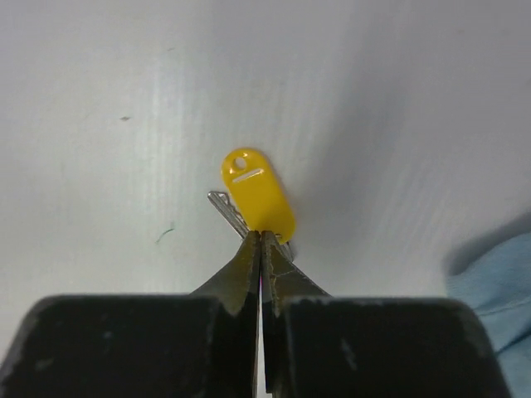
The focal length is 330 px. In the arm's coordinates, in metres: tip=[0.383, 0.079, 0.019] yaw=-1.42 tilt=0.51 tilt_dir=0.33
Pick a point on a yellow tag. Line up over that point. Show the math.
Yellow tag: at (257, 195)
Going straight down, the gripper lands at: (263, 228)
Error right in the picture ~ -0.002 m
Error up in the picture ~ 0.019 m
Picture right, in the arm's axes = (cos(yaw), sin(yaw)) = (cos(-1.42), sin(-1.42)) = (0.150, -0.989)
Picture up, in the arm's axes = (-sin(yaw), cos(yaw)) = (0.989, 0.150)
Move = error right * picture right + error up * picture up = -0.002 * (0.150, -0.989) + 0.019 * (0.989, 0.150) = (0.018, 0.005) m
Target = tip + move = (0.383, 0.079) + (0.018, 0.005) = (0.401, 0.084) m
Length of the move = sqrt(0.018**2 + 0.005**2) = 0.019 m
Lined up before moving (within 0.02 m)? 0.019 < 0.02, so yes
